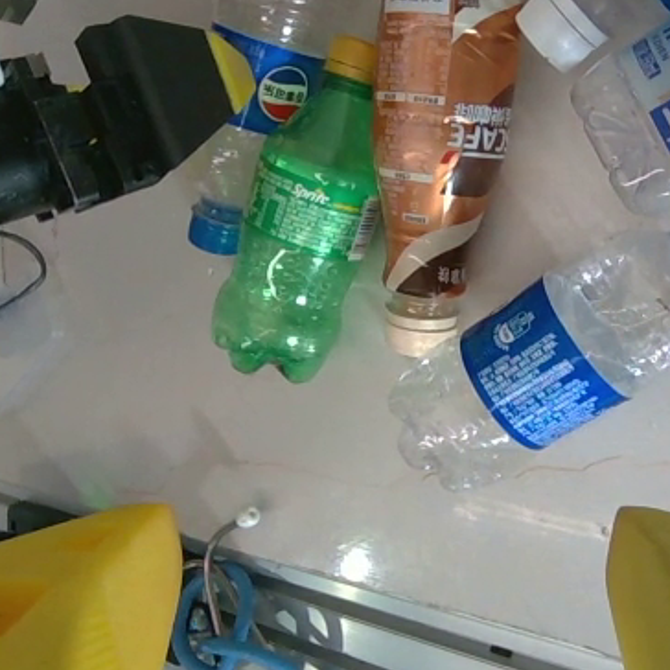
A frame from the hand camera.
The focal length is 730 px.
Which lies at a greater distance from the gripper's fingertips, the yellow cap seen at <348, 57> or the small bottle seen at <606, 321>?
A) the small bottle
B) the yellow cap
B) the yellow cap
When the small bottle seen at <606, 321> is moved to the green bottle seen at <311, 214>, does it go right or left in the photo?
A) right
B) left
B) left
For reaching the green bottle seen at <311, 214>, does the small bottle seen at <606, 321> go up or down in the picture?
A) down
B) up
B) up
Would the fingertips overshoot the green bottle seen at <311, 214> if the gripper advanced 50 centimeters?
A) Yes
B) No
A) Yes
